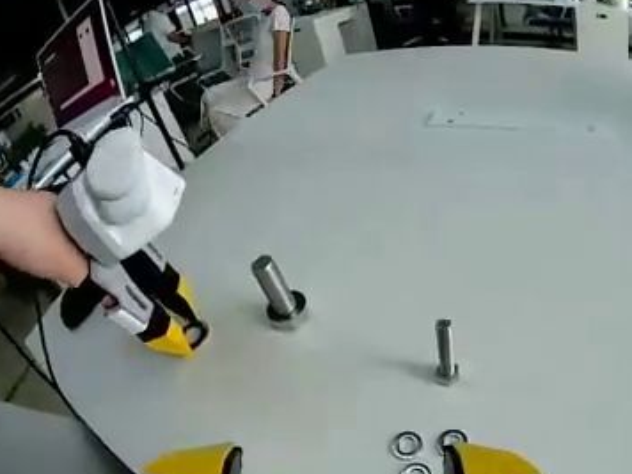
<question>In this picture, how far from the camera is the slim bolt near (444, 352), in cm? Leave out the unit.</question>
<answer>21.3</answer>
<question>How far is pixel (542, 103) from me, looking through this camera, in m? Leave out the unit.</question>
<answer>0.527</answer>
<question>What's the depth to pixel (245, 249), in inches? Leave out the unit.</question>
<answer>16.9</answer>
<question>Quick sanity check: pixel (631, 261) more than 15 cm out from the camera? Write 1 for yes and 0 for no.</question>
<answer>1</answer>
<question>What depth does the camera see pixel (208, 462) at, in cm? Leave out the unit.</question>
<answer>8.4</answer>
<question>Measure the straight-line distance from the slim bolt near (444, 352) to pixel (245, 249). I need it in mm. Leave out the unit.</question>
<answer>274</answer>
